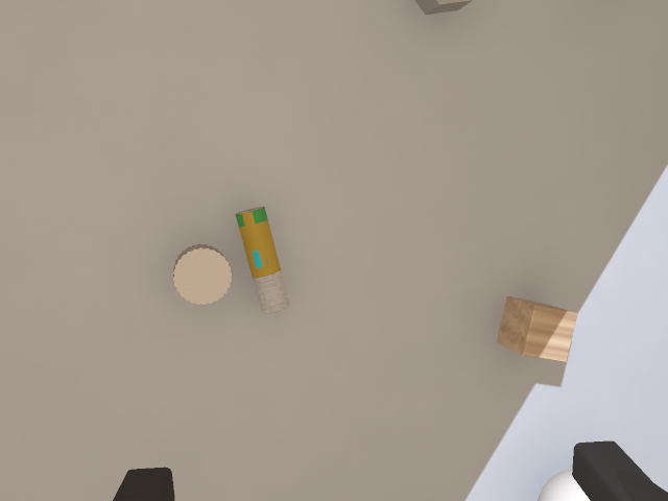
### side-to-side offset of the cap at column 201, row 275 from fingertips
6.1 centimetres left.

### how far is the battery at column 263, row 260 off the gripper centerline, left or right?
3.4 centimetres left.

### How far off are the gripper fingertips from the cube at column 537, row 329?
20.8 centimetres.

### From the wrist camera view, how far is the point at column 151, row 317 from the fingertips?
18.6 centimetres.

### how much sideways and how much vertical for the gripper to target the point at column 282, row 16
2.4 centimetres left, then 11.5 centimetres up.

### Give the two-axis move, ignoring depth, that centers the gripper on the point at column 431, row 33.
5.1 centimetres right, then 11.0 centimetres up.

